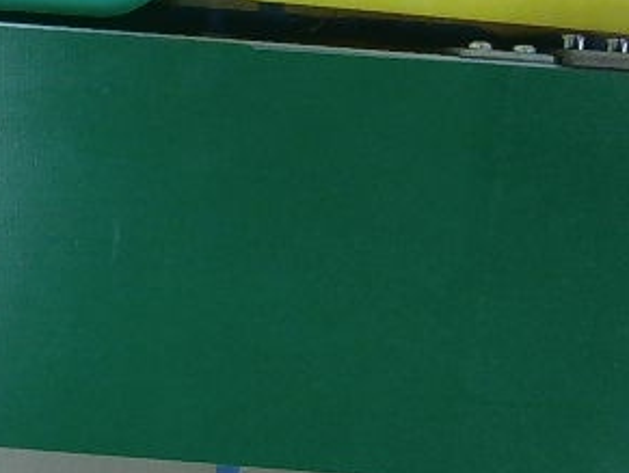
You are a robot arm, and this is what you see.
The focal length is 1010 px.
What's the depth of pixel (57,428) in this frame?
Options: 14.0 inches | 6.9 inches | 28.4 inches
14.0 inches
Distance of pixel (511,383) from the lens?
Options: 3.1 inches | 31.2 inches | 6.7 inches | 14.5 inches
14.5 inches
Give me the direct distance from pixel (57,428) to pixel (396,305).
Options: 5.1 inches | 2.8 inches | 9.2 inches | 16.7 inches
5.1 inches
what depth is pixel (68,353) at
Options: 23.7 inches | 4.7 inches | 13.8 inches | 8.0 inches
13.8 inches
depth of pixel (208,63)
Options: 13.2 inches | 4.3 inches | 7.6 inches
13.2 inches
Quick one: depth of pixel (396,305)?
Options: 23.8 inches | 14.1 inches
14.1 inches
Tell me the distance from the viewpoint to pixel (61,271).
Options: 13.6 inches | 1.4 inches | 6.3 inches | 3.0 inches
13.6 inches
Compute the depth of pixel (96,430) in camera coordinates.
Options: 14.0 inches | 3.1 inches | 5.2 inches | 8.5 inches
14.0 inches
